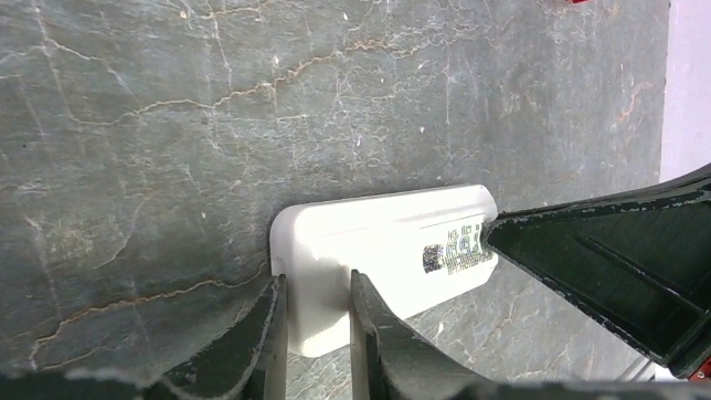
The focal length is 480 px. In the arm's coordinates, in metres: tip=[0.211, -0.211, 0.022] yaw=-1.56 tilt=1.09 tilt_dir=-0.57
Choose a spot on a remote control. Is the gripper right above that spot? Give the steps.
Remote control: at (382, 250)
Where the gripper would land: (320, 288)
Error right in the picture ≈ 0.026 m
Error up in the picture ≈ 0.011 m
Picture right, in the arm's axes = (cos(yaw), sin(yaw)) = (cos(-1.56), sin(-1.56)) = (0.011, -1.000)
Picture up, in the arm's axes = (-sin(yaw), cos(yaw)) = (1.000, 0.011)
Move = error right × picture right + error up × picture up = 0.026 × (0.011, -1.000) + 0.011 × (1.000, 0.011) = (0.011, -0.026) m
New position = tip + move = (0.211, -0.211) + (0.011, -0.026) = (0.222, -0.237) m
Length of the move = √(0.011² + (-0.026)²) = 0.028 m
Lined up (within 0.02 m)? 0.028 ≥ 0.02, so no
